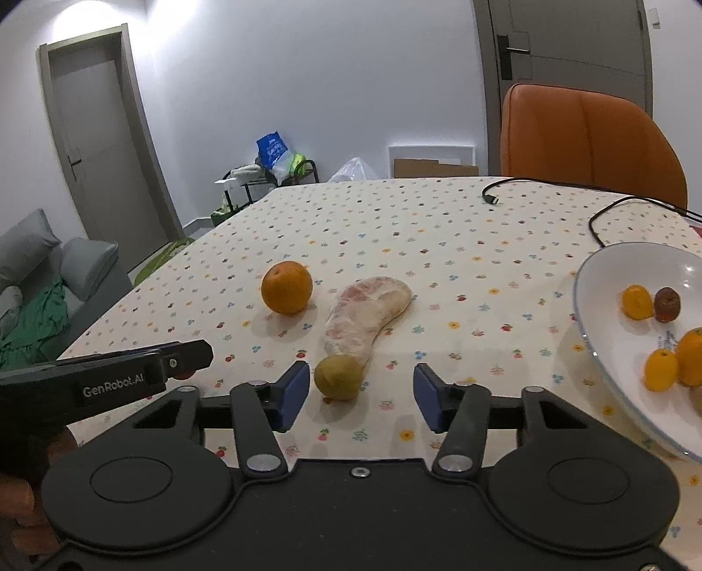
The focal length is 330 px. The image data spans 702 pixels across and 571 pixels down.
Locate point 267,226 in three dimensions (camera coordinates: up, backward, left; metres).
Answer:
(0.086, -0.424, 0.126)

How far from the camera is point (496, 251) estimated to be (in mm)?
285

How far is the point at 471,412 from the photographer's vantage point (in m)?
0.078

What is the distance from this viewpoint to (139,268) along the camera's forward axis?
2275 mm

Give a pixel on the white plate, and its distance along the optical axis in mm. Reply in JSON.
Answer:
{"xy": [614, 272], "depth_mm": 192}

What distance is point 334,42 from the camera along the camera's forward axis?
136.5 cm

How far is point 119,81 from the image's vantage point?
166.9cm

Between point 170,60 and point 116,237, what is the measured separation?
145.6 centimetres

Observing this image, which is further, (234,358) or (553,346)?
(234,358)

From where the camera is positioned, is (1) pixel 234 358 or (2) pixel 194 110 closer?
(1) pixel 234 358

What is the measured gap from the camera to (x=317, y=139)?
1755 millimetres

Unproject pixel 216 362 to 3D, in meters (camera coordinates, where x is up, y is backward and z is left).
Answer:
(-0.053, -0.226, 0.109)

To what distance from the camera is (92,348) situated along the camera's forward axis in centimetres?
26.0

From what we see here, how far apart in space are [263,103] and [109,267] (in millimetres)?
1303

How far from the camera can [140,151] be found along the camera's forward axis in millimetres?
2028

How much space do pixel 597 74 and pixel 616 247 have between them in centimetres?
150.6

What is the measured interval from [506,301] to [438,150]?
1503 millimetres

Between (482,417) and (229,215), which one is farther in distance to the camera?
(229,215)
